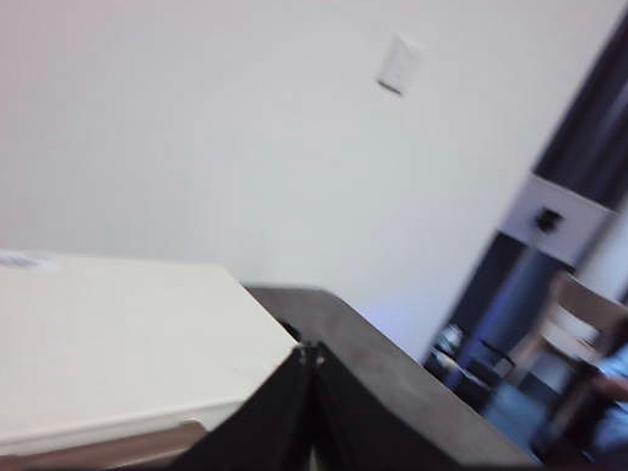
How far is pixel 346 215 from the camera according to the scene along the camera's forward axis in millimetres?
1131

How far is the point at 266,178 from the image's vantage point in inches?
37.61

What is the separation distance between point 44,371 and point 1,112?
45.2 centimetres

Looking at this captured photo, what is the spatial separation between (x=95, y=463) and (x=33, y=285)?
0.532 feet

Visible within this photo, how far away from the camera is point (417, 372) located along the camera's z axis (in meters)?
1.045

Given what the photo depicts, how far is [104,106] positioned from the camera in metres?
0.730

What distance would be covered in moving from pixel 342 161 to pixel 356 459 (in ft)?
3.222

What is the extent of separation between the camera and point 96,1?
0.666 meters

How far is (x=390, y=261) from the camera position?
131.2 centimetres

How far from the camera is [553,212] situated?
160.6 centimetres

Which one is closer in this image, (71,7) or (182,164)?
(71,7)

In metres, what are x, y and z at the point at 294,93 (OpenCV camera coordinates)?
(-0.031, -0.228, 0.901)

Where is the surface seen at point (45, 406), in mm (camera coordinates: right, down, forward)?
(-148, 94, 305)

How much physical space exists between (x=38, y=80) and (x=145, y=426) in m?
0.502

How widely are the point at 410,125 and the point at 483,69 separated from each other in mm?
205

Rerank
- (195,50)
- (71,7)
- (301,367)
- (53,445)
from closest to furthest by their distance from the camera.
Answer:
(301,367) → (53,445) → (71,7) → (195,50)

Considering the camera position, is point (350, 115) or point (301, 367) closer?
point (301, 367)

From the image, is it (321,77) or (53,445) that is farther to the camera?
(321,77)

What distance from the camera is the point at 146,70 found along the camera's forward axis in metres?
0.740

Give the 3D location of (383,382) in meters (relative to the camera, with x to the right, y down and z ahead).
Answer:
(0.119, 0.251, 0.949)

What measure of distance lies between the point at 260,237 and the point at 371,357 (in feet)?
0.984

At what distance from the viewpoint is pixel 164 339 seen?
416mm

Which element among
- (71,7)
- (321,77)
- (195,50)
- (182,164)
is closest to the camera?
(71,7)
